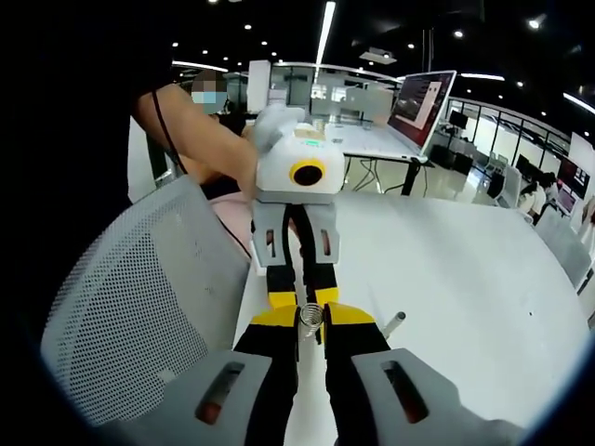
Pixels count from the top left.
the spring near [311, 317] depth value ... 11.6 cm
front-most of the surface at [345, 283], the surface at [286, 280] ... the surface at [286, 280]
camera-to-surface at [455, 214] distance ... 50.1 cm
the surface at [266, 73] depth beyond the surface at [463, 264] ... 386.5 cm
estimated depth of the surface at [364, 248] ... 35.7 cm
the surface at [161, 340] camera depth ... 12.7 cm
